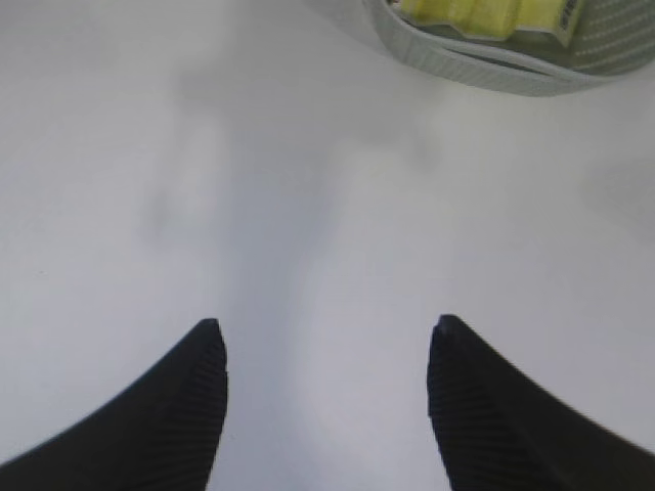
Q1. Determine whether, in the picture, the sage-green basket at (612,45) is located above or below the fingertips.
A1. Above

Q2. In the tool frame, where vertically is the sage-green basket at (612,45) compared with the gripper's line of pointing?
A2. Up by 0.046 metres

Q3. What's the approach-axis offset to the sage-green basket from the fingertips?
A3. 0.223 metres

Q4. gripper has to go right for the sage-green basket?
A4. Yes

